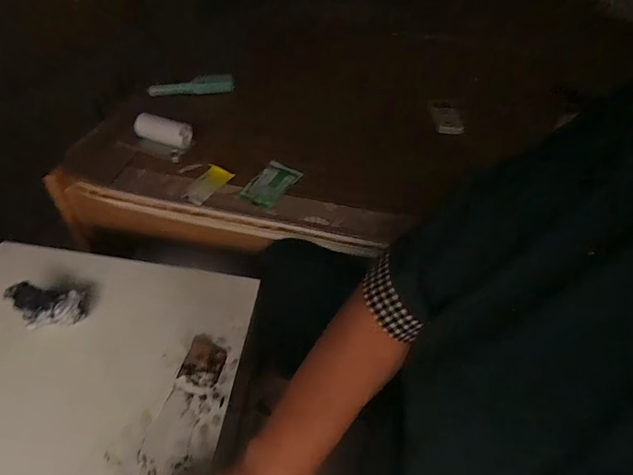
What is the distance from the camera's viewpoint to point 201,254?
0.71 metres

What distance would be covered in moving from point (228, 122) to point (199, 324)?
589 millimetres

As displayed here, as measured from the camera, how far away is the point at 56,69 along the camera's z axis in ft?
2.15

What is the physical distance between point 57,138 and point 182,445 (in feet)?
1.98

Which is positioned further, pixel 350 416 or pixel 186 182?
pixel 186 182

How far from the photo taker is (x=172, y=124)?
0.69 metres

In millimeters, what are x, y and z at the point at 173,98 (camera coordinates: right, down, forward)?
(-321, -312, 856)

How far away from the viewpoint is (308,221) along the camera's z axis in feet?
2.05

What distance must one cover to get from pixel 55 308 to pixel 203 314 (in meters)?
0.17

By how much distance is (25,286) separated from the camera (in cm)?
44.0

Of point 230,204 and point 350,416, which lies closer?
point 350,416

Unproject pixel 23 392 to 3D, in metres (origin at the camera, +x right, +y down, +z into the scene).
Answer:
(-0.329, 0.174, 0.418)

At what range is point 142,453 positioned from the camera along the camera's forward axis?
1.247ft

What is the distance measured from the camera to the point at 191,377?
0.44 metres

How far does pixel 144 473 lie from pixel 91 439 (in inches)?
2.68

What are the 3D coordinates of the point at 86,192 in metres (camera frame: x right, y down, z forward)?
(-0.402, -0.079, 0.656)

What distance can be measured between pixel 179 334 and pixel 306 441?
22.3cm

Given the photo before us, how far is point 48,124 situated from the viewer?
2.217 feet

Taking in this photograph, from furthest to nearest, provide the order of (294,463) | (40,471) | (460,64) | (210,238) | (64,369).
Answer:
(210,238) > (460,64) > (64,369) > (40,471) > (294,463)

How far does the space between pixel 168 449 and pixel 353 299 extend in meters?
0.24

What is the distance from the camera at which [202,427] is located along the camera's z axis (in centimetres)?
40.2

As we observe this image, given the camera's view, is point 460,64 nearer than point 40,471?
No

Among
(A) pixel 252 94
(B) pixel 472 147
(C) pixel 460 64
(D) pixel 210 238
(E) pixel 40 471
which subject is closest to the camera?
(E) pixel 40 471
